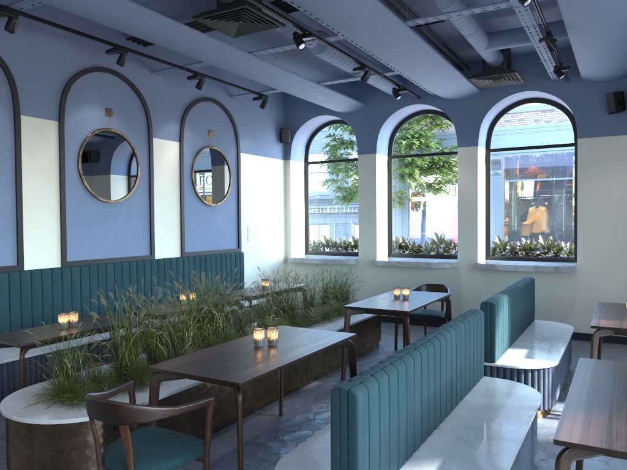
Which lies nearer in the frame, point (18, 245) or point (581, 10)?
point (581, 10)

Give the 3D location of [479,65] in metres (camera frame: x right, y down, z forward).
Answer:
(2.38, -2.44, 7.80)

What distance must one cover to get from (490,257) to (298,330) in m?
4.90

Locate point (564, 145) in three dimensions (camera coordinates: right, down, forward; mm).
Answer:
(3567, -1264, 7707)

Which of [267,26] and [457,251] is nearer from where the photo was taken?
[267,26]

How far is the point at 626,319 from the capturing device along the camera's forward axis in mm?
4654

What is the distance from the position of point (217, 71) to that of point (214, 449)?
5.66m

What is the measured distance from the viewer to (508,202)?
26.7 feet

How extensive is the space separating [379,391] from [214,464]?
181cm

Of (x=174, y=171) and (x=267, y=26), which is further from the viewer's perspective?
(x=174, y=171)

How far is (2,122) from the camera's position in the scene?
17.0ft

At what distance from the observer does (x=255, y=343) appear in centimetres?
374

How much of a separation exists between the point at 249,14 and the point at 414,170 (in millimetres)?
4680

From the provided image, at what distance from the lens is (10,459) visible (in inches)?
131

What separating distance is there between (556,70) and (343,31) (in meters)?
2.85

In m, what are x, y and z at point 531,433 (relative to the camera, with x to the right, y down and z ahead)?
(1.33, 1.22, 3.32)

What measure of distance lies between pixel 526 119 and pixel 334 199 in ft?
11.0

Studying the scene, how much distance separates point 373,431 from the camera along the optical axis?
225cm

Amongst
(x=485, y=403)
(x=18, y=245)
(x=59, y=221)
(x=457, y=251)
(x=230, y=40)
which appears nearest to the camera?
(x=485, y=403)

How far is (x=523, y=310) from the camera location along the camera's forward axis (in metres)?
5.55

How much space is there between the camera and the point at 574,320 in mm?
7270

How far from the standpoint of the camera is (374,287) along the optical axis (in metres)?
8.71

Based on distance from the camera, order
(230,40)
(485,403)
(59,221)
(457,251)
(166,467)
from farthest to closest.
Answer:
(457,251)
(230,40)
(59,221)
(485,403)
(166,467)
